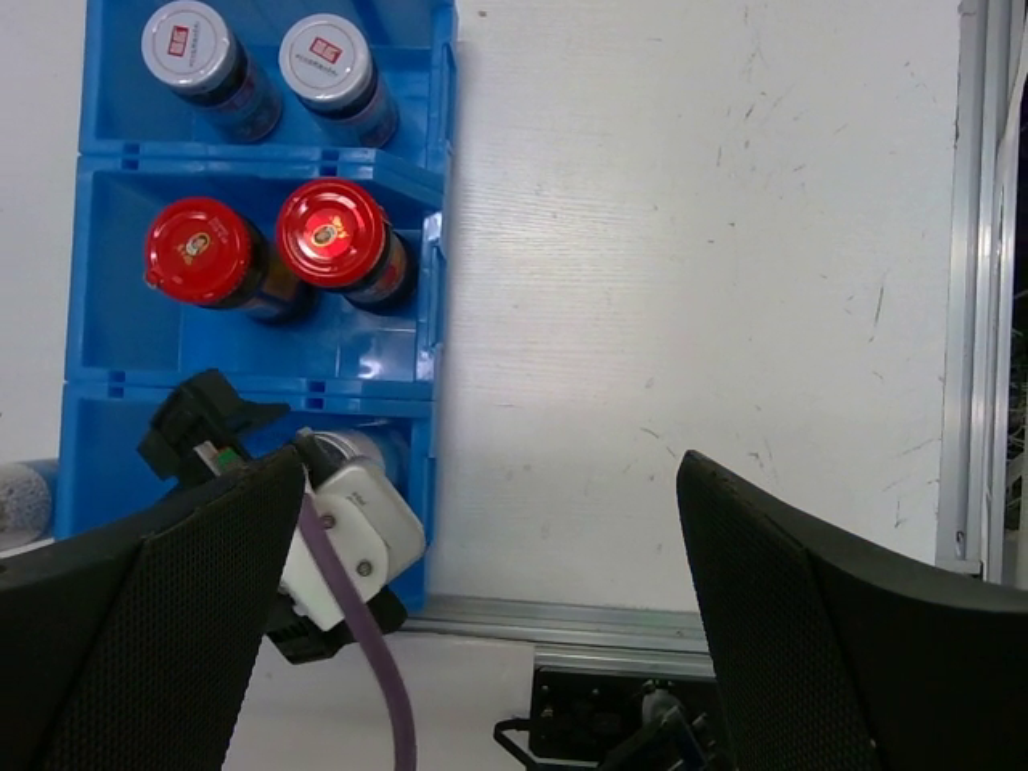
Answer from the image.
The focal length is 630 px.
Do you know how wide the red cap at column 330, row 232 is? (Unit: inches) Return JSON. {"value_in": 2.6}
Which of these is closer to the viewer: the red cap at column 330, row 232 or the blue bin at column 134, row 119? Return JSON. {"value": "red cap"}
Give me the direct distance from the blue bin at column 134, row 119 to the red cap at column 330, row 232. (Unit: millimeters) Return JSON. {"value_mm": 203}
